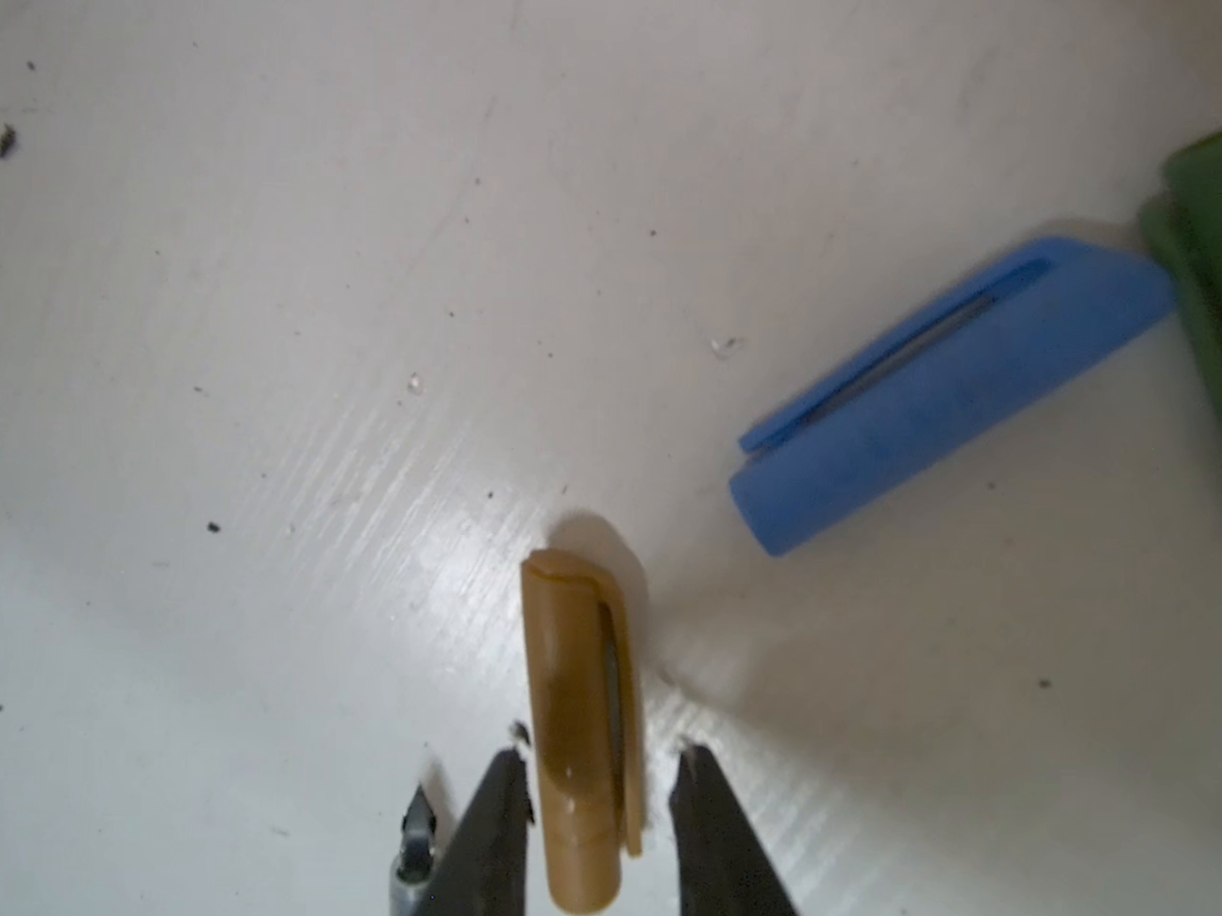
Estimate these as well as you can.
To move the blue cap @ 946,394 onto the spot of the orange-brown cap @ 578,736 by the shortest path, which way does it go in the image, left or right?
Left.
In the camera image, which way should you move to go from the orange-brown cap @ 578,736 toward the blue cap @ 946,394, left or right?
Right.
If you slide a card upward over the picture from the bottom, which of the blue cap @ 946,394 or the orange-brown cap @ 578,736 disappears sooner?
The orange-brown cap.
